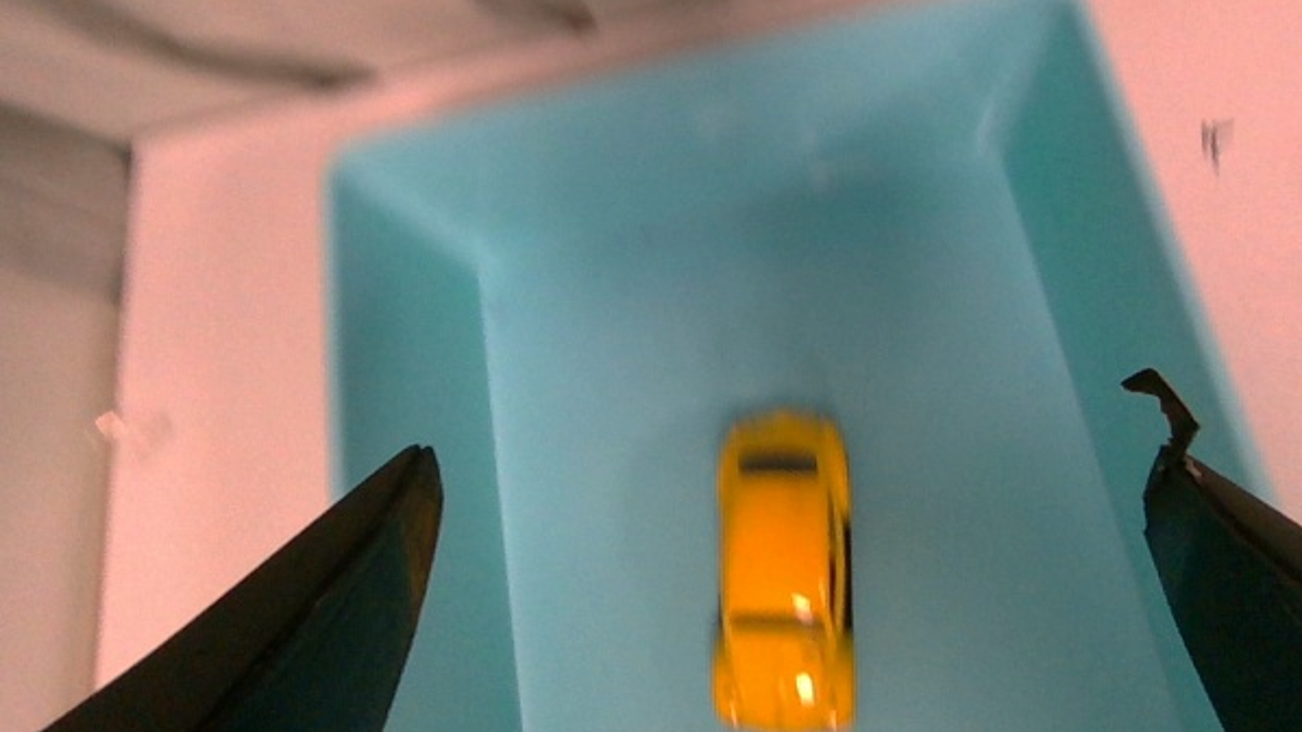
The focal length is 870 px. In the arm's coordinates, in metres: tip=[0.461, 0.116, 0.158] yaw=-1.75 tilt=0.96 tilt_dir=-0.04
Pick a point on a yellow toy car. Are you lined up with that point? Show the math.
Yellow toy car: at (780, 661)
Spot straight below the gripper: (830, 581)
Error right in the picture ≈ -0.017 m
Error up in the picture ≈ -0.023 m
Picture right, in the arm's axes = (cos(yaw), sin(yaw)) = (cos(-1.75), sin(-1.75)) = (-0.178, -0.984)
Picture up, in the arm's axes = (-sin(yaw), cos(yaw)) = (0.984, -0.178)
Move = error right × picture right + error up × picture up = -0.017 × (-0.178, -0.984) + (-0.023) × (0.984, -0.178) = (-0.020, 0.021) m
New position = tip + move = (0.461, 0.116) + (-0.020, 0.021) = (0.441, 0.137) m
Length of the move = √((-0.020)² + 0.021²) = 0.029 m
Lined up (within 0.02 m)? 0.029 ≥ 0.02, so no
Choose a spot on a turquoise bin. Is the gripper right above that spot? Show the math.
Turquoise bin: at (882, 218)
Spot straight below the gripper: (830, 581)
Error right in the picture ≈ 0.026 m
Error up in the picture ≈ 0.142 m
Picture right, in the arm's axes = (cos(yaw), sin(yaw)) = (cos(-1.75), sin(-1.75)) = (-0.178, -0.984)
Picture up, in the arm's axes = (-sin(yaw), cos(yaw)) = (0.984, -0.178)
Move = error right × picture right + error up × picture up = 0.026 × (-0.178, -0.984) + 0.142 × (0.984, -0.178) = (0.135, -0.051) m
New position = tip + move = (0.461, 0.116) + (0.135, -0.051) = (0.596, 0.065) m
Length of the move = √(0.135² + (-0.051)²) = 0.144 m
Lined up (within 0.02 m)? 0.144 ≥ 0.02, so no
